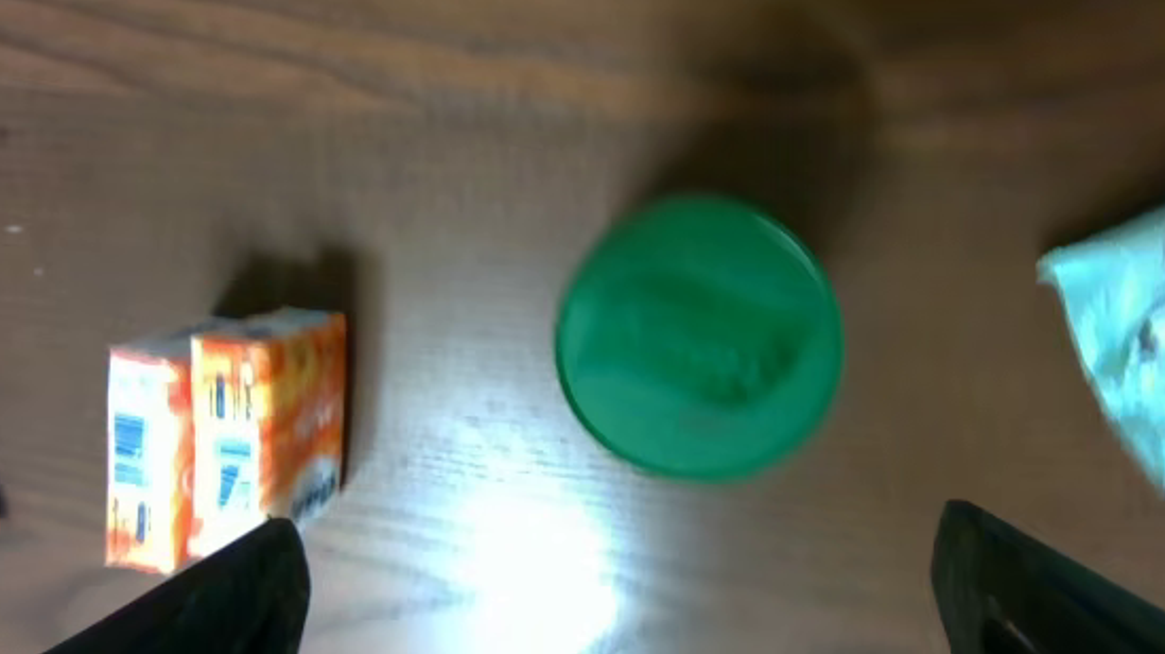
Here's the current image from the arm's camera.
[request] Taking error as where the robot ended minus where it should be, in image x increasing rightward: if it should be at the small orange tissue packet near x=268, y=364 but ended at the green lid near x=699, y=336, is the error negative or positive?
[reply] positive
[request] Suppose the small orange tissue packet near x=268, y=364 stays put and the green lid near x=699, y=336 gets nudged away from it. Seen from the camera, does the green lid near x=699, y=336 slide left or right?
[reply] right
